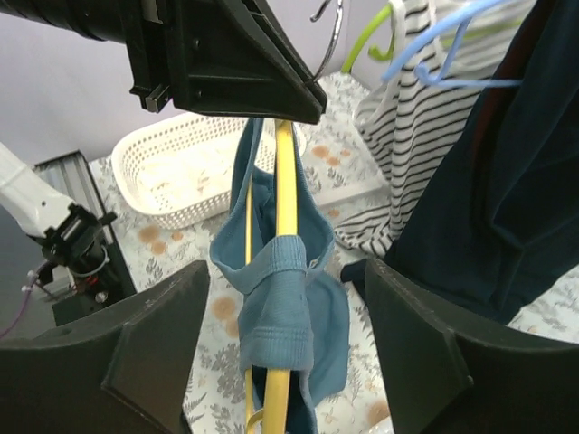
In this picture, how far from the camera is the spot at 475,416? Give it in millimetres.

64 millimetres

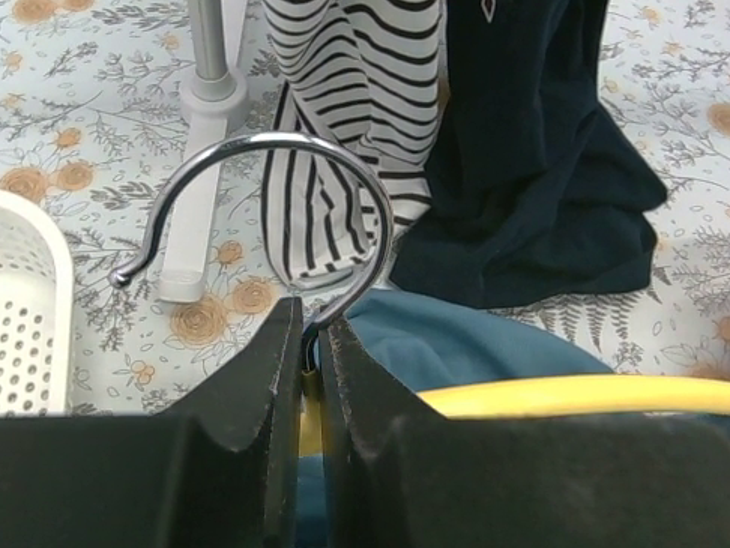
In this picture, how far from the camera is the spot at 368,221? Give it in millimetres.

421 millimetres

